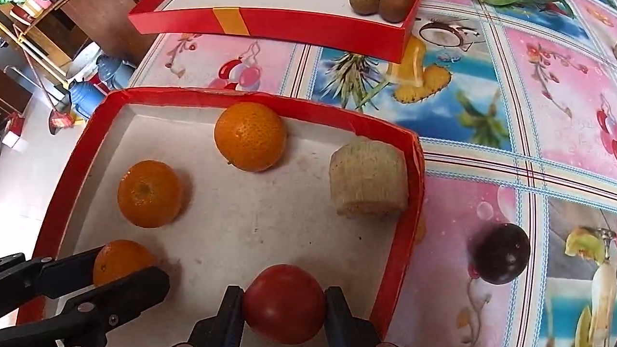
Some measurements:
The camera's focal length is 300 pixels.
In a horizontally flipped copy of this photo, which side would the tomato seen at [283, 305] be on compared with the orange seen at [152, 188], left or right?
left

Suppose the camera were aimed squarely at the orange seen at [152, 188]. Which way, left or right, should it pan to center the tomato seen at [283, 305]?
right

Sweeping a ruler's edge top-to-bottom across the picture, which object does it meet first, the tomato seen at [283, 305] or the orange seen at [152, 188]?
the orange

